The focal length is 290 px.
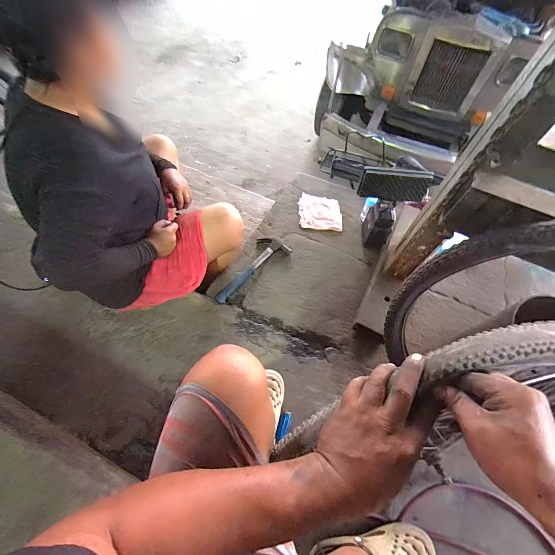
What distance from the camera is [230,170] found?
8.104ft

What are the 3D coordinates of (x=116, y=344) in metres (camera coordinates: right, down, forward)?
(-0.522, 0.217, 0.931)

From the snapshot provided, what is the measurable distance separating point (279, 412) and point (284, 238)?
61.4cm

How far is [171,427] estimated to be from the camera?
0.38 meters

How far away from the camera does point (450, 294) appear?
1052mm

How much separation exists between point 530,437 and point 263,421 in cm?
29.0

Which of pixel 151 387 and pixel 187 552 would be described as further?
pixel 151 387

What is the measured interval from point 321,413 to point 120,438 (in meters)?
0.71

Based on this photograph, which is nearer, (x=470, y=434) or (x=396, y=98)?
(x=470, y=434)

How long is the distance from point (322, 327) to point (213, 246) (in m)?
0.45

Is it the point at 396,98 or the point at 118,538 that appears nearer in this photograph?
the point at 118,538

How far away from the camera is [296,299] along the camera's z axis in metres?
1.03

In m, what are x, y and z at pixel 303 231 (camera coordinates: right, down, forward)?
(0.106, -0.183, 1.151)

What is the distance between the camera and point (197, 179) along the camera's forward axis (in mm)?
2149

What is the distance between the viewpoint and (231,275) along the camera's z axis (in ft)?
3.54

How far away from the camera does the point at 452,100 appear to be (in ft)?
6.36

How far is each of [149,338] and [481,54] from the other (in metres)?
2.38

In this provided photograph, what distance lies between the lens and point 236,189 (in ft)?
6.76

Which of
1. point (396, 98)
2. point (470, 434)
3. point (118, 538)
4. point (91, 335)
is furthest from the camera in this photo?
point (396, 98)

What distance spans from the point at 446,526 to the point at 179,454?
79.1 cm

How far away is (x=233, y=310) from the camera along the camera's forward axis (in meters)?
0.98

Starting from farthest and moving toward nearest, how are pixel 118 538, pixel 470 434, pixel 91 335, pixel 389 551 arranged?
pixel 91 335
pixel 389 551
pixel 470 434
pixel 118 538

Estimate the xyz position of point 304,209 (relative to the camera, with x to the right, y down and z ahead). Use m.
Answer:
(0.113, -0.281, 1.189)
